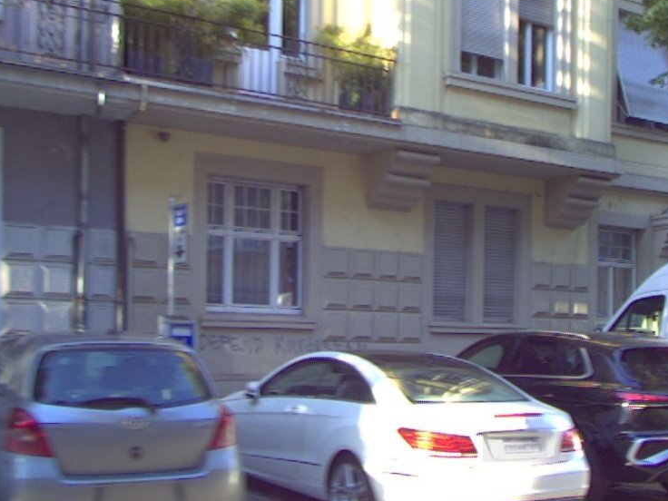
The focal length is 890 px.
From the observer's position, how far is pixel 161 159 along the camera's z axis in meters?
12.3

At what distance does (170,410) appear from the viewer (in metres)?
5.75

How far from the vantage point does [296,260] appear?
44.7ft

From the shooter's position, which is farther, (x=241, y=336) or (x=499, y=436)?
(x=241, y=336)

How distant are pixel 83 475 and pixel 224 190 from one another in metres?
7.89

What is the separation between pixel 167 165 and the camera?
1239 cm

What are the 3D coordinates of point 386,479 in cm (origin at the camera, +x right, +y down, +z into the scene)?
(37, 158, 630)

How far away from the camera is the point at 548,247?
16.0 m

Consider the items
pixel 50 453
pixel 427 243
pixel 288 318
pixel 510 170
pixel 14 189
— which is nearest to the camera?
pixel 50 453

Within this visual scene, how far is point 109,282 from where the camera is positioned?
11792 mm

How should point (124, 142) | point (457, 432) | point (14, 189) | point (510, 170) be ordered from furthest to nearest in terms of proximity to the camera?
point (510, 170) → point (124, 142) → point (14, 189) → point (457, 432)

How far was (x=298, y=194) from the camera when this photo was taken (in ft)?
44.8

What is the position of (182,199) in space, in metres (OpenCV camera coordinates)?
(-2.09, -0.67, 12.43)

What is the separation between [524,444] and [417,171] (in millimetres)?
7834

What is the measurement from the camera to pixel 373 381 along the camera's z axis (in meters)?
6.90

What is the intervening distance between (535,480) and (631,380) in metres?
1.94

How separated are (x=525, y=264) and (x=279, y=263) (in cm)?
452

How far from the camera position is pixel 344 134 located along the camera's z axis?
12.9m

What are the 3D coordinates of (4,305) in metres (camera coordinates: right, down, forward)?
(-4.12, 0.66, 11.08)

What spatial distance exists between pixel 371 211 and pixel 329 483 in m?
7.45

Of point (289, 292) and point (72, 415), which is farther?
point (289, 292)

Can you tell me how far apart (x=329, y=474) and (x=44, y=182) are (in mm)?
6337

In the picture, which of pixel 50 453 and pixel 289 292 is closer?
pixel 50 453
